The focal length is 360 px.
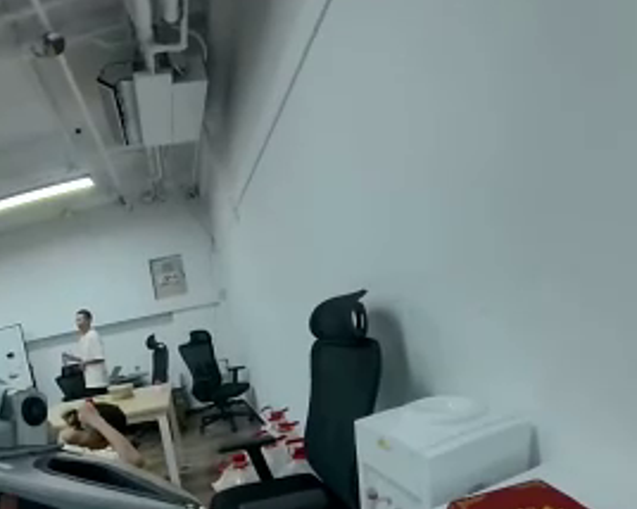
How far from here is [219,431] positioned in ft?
11.666

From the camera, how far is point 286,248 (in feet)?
7.613

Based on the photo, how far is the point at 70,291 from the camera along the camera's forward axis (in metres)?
4.346

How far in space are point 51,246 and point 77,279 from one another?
0.674 meters

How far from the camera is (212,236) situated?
515.9 centimetres

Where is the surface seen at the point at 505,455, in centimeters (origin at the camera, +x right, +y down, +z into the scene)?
(42.1, 38.4, 68.8)

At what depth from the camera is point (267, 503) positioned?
0.830 m

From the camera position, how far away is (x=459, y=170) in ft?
3.111

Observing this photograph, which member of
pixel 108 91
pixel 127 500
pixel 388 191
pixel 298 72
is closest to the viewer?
pixel 127 500

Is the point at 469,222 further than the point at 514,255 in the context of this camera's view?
Yes

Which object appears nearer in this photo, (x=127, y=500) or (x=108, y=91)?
(x=127, y=500)

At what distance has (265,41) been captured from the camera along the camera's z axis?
2070 mm

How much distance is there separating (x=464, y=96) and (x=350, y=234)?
739 millimetres

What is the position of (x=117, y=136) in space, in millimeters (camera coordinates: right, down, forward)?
(-1817, -1244, 3178)

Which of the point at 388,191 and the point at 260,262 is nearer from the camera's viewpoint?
the point at 388,191

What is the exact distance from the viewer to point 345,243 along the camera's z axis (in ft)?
5.174

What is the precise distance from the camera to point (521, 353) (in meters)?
0.789

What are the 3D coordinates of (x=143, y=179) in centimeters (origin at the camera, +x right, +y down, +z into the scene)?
(-233.5, -116.0, 474.6)

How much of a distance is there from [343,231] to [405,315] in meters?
0.506

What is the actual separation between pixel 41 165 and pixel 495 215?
4.773m

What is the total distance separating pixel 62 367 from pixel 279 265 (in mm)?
3817

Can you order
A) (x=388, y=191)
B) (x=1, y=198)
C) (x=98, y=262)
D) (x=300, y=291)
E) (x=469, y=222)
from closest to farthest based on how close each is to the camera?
(x=469, y=222) < (x=388, y=191) < (x=300, y=291) < (x=1, y=198) < (x=98, y=262)

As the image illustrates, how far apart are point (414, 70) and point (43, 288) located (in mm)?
5287
